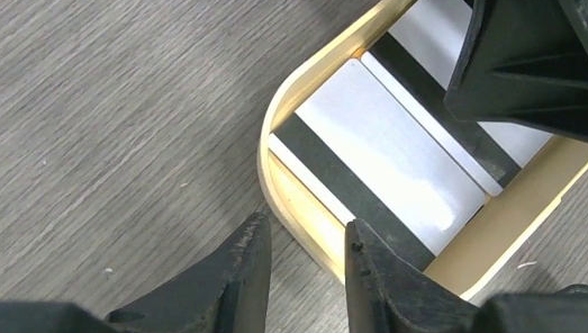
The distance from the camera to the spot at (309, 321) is 20.2 centimeters.
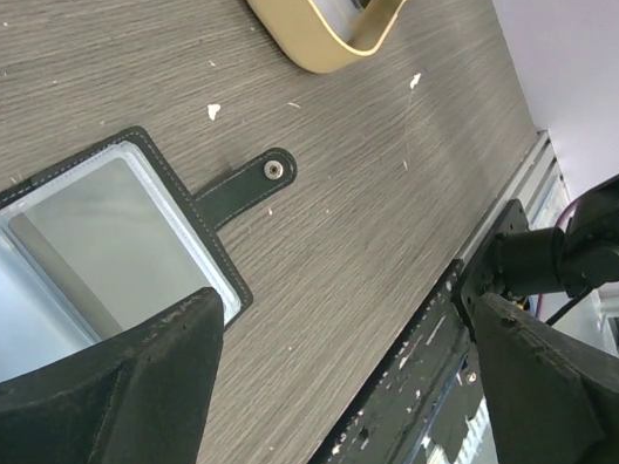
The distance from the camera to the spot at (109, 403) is 8.4 centimeters.
